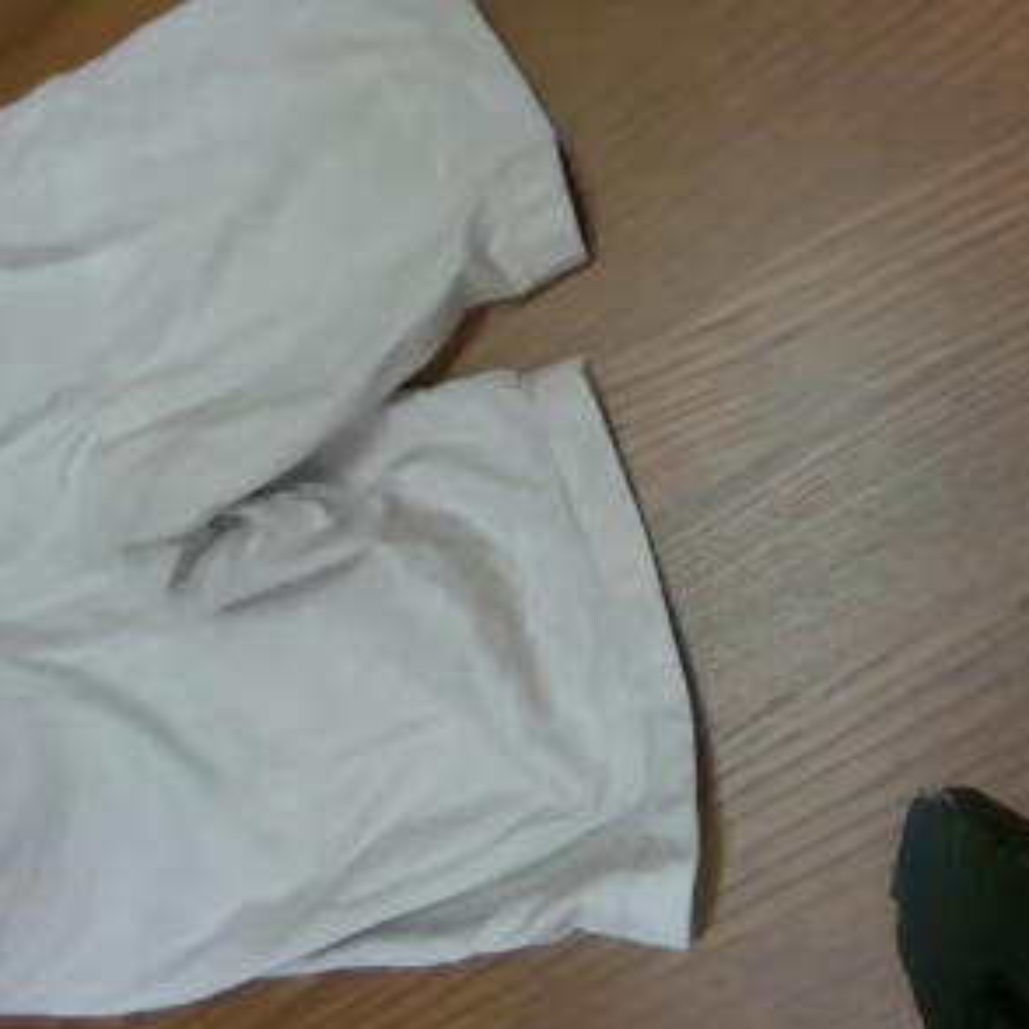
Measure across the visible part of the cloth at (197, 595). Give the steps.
Real size ≈ 50.9 cm
Edge pixels: (76, 74), (285, 971)
Size in the image = √((285 - 76)² + (971 - 74)²) = 921 px
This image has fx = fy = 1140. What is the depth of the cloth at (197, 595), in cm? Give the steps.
Depth = focal length · real size / size in the image = 1140 · 50.9 / 921 = 63.0 cm
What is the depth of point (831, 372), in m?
0.474
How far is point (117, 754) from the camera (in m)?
0.588
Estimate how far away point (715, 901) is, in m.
0.459
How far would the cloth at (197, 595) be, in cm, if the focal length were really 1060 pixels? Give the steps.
Depth = focal length · real size / size in the image = 1060 · 50.9 / 921 = 58.6 cm
